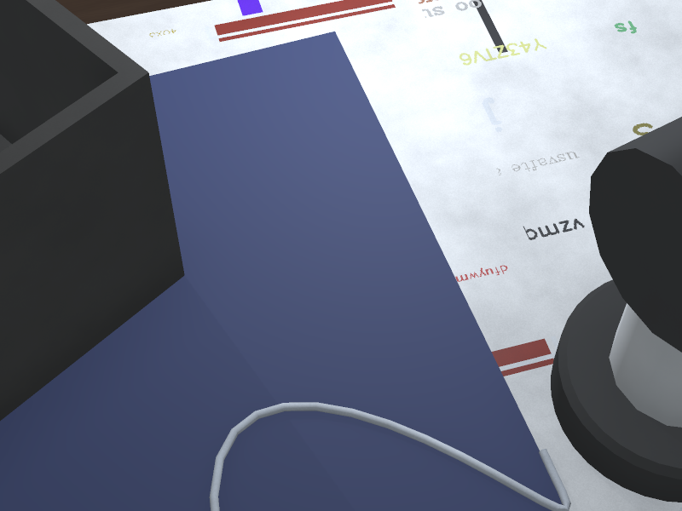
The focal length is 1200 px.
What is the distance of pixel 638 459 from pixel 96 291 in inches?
11.66

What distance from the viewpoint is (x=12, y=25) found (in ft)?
2.064

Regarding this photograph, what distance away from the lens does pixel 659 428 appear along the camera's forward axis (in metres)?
0.609

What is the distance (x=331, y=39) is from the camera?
32.19 inches

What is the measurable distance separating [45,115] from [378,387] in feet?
0.794

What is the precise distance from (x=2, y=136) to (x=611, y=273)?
410mm

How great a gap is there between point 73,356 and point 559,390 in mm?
267

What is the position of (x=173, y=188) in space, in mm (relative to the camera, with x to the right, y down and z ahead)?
(-104, -41, 742)

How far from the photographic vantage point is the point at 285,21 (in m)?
0.828

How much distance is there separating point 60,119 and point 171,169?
204mm

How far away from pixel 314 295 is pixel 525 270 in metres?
0.126

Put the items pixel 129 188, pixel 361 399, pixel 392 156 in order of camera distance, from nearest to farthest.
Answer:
pixel 129 188 < pixel 361 399 < pixel 392 156

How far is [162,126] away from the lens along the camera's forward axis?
0.771 metres

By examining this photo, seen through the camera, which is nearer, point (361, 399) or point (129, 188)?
point (129, 188)

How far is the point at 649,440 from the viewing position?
0.606 m

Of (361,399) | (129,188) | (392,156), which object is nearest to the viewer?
(129,188)

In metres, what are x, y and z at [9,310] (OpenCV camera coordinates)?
(-0.165, 0.027, 0.595)

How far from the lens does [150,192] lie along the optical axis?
2.053 ft

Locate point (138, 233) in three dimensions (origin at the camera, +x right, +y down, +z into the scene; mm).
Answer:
(-108, -12, 641)

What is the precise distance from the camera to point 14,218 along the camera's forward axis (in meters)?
0.555

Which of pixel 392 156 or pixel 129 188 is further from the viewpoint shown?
pixel 392 156

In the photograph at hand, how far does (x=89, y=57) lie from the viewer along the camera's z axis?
0.580m
